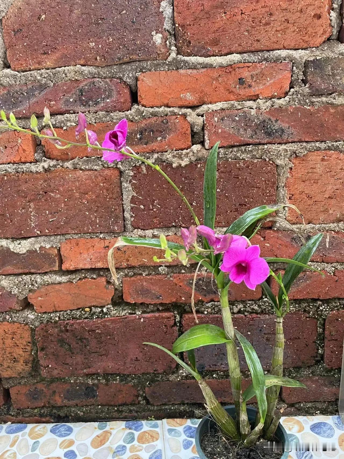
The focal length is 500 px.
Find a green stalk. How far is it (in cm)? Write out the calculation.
Pixel: (234, 362)
Edges: (220, 281), (245, 436)
Size in pixels = sqrt((245 - 220)^2 + (436 - 281)^2) = 157 px
Physical size ≈ 22.5 cm
Depth = focal length * physical size / size in pixels = 500 * 22.5 / 157 = 71.7 cm
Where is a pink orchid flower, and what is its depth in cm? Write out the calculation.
Pixel: (221, 239)
Edges: (198, 232), (246, 246)
Size in pixels = sqrt((246 - 198)^2 + (246 - 232)^2) = 50 px
Physical size ≈ 6.0 cm
Depth = focal length * physical size / size in pixels = 500 * 6.0 / 50 = 60.0 cm
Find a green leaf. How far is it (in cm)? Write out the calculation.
Pixel: (158, 246)
Edges: (118, 237), (213, 268)
Size in pixels = sqrt((213 - 118)^2 + (268 - 237)^2) = 100 px
Physical size ≈ 13.5 cm
Depth = focal length * physical size / size in pixels = 500 * 13.5 / 100 = 67.5 cm
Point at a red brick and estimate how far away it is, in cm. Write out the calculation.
Pixel: (213, 84)
Edges: (139, 91), (290, 77)
Size in pixels = sqrt((290 - 139)^2 + (91 - 77)^2) = 152 px
Physical size ≈ 25.2 cm
Depth = focal length * physical size / size in pixels = 500 * 25.2 / 152 = 82.9 cm
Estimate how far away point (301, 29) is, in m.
0.808
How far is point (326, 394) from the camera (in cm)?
92.1
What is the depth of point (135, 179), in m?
0.863
